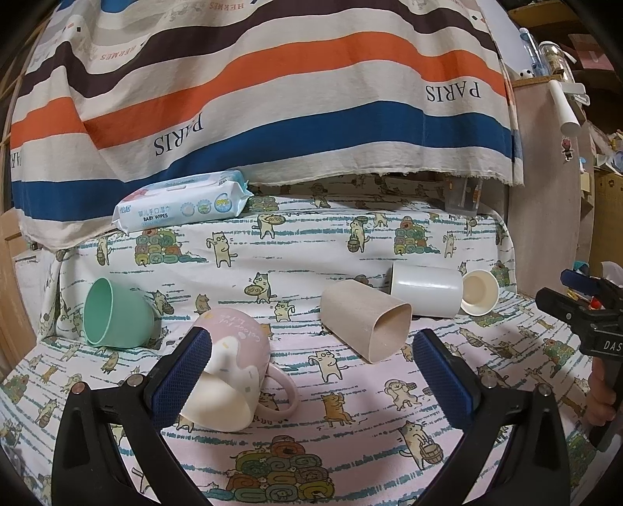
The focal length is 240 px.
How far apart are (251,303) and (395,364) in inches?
8.56

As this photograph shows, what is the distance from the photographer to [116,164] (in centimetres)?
28.9

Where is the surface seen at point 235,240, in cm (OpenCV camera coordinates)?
(-10.1, -2.7, 31.1)

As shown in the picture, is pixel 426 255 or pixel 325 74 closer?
pixel 325 74

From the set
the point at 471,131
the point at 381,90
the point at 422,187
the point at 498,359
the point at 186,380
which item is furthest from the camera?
the point at 422,187

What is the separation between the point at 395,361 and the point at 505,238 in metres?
0.42

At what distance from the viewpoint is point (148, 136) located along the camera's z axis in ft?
0.98

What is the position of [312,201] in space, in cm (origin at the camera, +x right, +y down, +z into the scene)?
(0.4, -10.6, 42.3)

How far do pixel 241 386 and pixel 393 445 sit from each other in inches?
5.10

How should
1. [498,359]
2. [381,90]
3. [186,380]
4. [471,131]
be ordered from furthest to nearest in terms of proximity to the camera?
1. [471,131]
2. [381,90]
3. [498,359]
4. [186,380]

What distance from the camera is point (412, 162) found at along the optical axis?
319mm

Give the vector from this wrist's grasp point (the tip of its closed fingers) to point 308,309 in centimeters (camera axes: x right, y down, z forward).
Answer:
(-0.3, 4.2, 23.8)

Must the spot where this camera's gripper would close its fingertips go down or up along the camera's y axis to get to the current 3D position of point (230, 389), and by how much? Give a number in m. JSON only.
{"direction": "down", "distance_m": 0.052}

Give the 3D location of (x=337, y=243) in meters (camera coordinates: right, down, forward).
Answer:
(0.039, -0.024, 0.345)

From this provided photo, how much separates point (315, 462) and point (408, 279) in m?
0.26

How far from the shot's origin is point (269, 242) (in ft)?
1.06

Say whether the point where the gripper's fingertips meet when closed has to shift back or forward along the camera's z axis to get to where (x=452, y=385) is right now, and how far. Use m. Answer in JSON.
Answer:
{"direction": "back", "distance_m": 0.066}

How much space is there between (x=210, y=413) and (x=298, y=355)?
0.435 feet

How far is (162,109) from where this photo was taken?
0.29m

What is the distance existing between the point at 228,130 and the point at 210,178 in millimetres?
90

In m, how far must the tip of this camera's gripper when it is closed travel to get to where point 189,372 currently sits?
0.07

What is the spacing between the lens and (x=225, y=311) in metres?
0.21

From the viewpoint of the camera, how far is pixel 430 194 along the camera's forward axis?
0.52 metres

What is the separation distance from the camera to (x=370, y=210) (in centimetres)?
39.2

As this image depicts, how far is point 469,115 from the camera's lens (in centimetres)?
29.1
